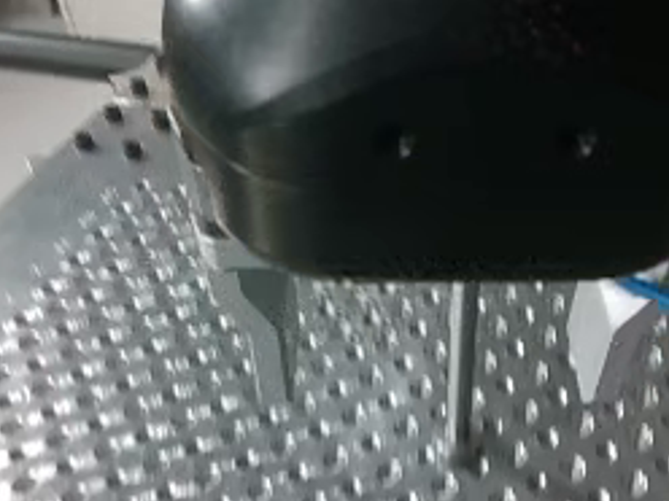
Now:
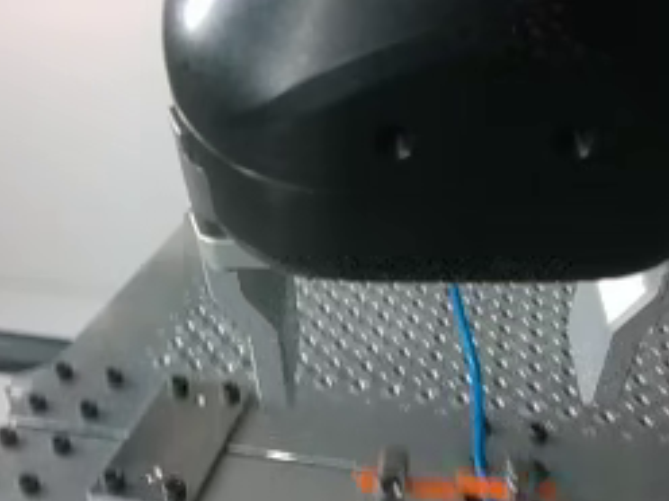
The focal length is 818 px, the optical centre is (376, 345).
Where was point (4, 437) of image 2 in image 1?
[109, 113]
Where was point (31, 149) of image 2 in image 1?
out of view
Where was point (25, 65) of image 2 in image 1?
out of view
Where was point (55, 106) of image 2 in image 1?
out of view
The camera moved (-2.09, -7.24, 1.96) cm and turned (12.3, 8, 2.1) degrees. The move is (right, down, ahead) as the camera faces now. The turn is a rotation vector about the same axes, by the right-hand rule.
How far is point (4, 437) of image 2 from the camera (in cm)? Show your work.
In image 1: (109, 113)
Lens distortion: small
Without the rotation = (109, 113) rotated by (-12.3, -8, -2.1) degrees = (-18, 299)
Parallax in y = 299 - 437 = -138 px
Pixels from centre = 299 - 345 = -46 px
Depth = (focal length × move down - pixels from centre × move ahead) / parallax = (818 × (-7.24) - (-46) × 1.96) / (-138) = (-5922.32 - (-90.16)) / (-138) = -5832.16 / (-138) = 42.3 cm
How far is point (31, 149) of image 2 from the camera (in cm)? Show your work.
In image 1: out of view, so can't triangulate
Estimated depth ≈ 171.9 cm
